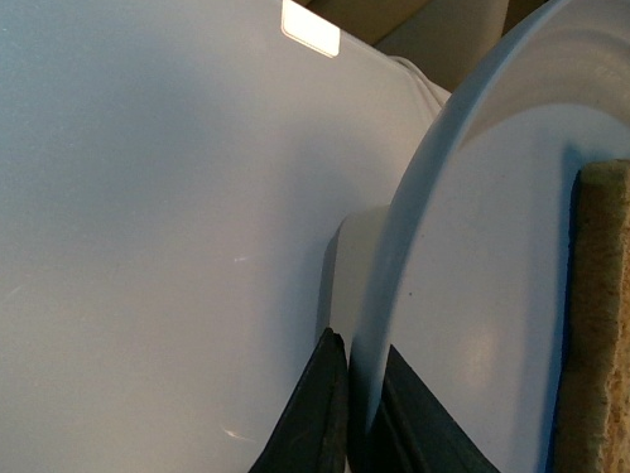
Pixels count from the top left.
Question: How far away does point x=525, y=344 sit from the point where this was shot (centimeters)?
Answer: 13.8 centimeters.

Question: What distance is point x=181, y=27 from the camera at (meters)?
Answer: 0.468 meters.

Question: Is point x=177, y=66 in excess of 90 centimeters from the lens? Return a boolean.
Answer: False

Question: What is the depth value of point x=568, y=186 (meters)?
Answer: 0.149 meters.

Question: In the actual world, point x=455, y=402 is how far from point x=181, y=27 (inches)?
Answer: 17.6 inches.

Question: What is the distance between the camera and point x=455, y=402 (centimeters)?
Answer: 12.3 centimeters.

